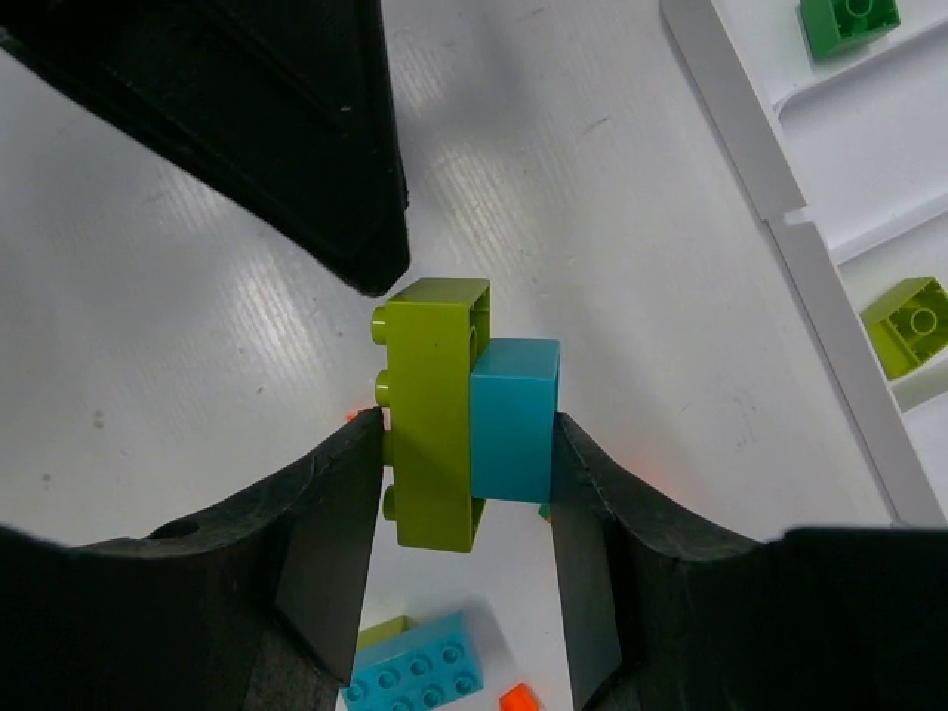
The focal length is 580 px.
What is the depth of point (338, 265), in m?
0.124
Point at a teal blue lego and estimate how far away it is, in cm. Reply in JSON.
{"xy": [514, 376], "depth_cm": 13.0}
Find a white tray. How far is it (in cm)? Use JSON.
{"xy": [837, 144], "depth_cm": 29.9}
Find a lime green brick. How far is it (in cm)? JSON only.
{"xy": [433, 326], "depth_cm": 12.9}
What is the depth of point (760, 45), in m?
0.296
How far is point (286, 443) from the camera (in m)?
0.300
